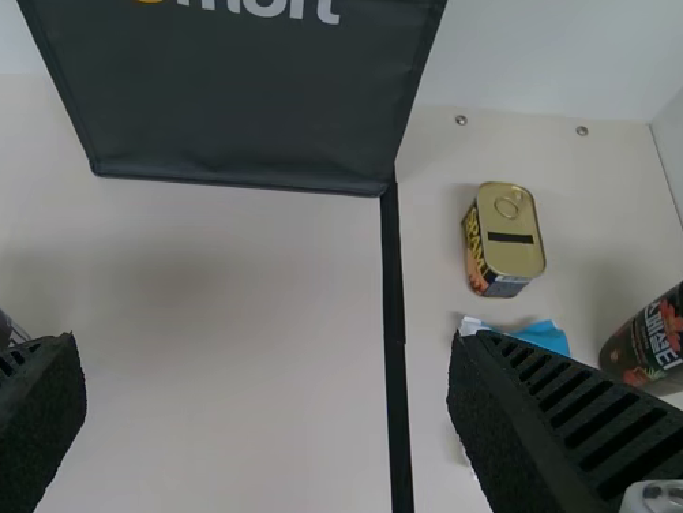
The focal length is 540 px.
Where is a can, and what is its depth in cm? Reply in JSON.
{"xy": [505, 258], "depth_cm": 46.3}
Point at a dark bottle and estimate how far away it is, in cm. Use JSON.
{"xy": [680, 344], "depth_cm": 38.2}
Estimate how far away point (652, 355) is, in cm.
40.9
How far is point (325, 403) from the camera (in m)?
0.445
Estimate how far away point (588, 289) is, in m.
0.509
